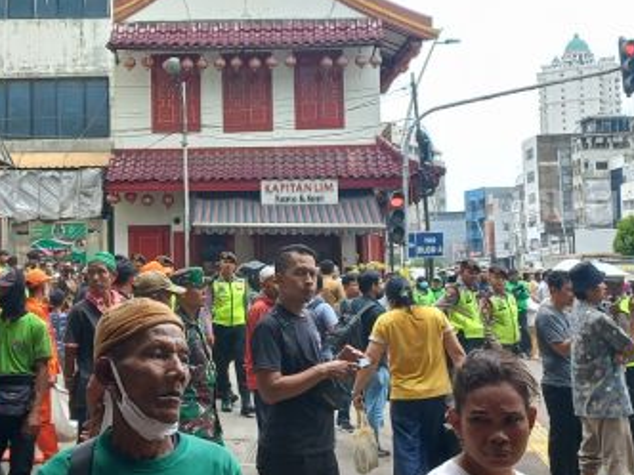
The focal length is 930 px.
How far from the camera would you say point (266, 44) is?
902 inches

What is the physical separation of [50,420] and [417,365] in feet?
9.16

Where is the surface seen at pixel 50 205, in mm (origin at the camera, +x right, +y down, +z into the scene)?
(-6720, -812, 22931)

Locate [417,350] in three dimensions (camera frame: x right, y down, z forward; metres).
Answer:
(0.68, 0.77, 6.57)

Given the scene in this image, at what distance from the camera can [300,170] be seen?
74.9 feet

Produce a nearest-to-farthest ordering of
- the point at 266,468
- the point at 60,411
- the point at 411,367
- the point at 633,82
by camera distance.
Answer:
the point at 266,468, the point at 411,367, the point at 60,411, the point at 633,82

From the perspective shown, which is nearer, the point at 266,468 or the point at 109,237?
the point at 266,468

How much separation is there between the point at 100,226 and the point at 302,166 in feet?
18.0

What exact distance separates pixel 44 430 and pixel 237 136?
17.1 meters

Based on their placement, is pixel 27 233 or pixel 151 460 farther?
pixel 27 233

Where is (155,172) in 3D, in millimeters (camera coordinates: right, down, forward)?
(-3919, -1577, 22323)

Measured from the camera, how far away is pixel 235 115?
23527 millimetres

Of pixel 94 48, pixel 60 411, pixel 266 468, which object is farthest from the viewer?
pixel 94 48

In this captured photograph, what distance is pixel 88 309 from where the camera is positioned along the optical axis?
21.5 ft

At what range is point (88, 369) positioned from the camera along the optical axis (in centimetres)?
636

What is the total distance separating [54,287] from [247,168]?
35.4 ft

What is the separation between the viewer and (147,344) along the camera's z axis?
2.28 metres

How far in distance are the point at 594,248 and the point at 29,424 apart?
67.1m

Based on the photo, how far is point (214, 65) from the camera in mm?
23342

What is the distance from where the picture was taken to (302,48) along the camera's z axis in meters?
23.1

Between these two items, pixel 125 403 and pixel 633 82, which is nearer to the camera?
pixel 125 403

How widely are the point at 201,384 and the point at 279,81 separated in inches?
761

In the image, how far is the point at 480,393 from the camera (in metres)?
2.68
